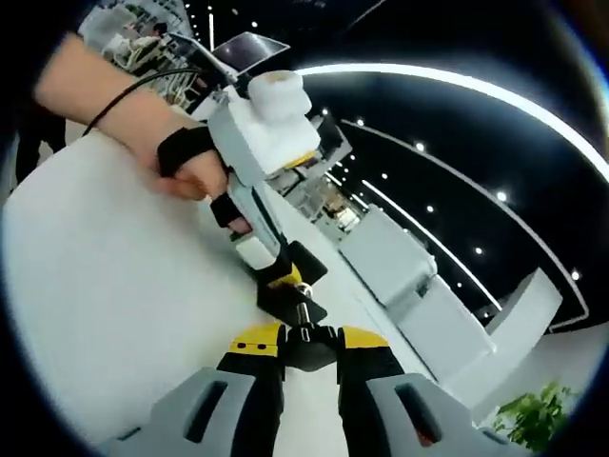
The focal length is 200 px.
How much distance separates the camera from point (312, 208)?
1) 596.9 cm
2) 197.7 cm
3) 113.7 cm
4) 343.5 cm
4
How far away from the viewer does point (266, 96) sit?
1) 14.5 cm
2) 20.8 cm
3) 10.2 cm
3
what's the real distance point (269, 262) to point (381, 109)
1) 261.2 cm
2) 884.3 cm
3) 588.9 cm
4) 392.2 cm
4
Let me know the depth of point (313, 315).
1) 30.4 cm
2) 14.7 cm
2
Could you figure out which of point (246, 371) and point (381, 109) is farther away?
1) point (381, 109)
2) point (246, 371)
1
